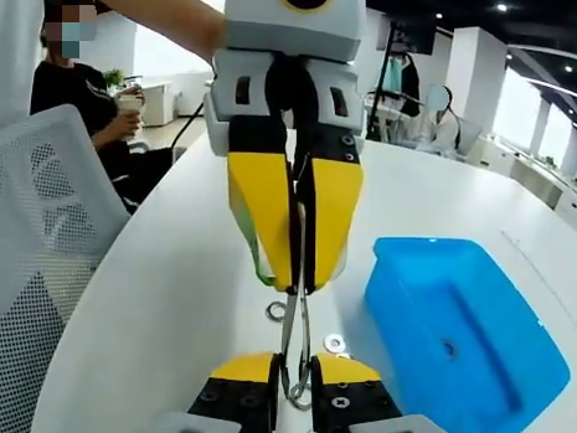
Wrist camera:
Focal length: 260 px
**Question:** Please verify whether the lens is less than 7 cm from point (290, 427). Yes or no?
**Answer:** No

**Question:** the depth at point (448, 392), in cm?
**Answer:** It's 9.2 cm away.

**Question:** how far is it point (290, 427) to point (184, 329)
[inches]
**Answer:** Roughly 3.9 in.

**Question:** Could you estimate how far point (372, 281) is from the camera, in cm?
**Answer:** About 19.3 cm from the camera.

